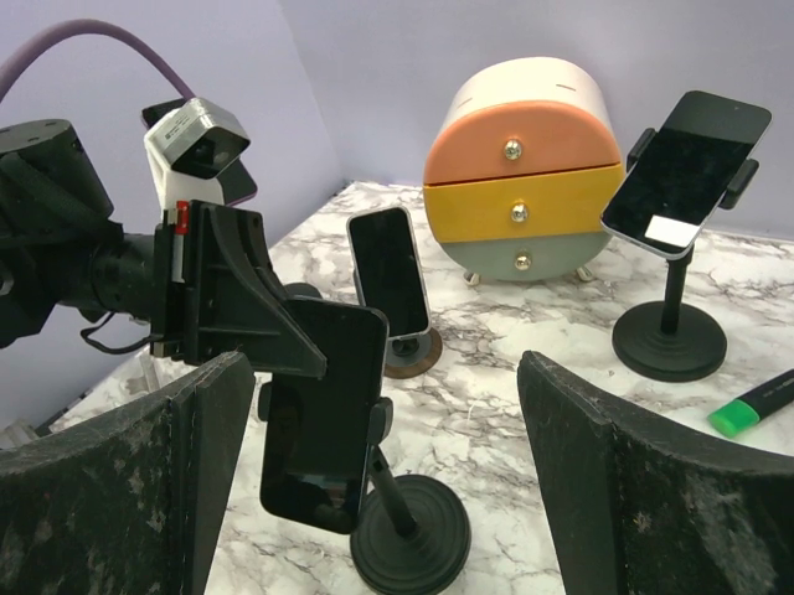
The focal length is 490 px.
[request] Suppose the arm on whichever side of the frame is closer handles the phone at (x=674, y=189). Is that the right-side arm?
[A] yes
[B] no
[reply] A
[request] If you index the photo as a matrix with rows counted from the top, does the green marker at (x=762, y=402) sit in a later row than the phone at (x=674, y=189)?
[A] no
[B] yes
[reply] B
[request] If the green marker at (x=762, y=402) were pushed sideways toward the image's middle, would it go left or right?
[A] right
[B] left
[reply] B
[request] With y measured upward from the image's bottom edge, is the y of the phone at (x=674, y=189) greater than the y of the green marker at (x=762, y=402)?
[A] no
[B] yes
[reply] B
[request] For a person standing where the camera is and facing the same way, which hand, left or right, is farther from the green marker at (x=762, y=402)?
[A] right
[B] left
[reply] B
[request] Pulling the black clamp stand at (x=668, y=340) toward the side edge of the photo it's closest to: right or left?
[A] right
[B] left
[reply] A
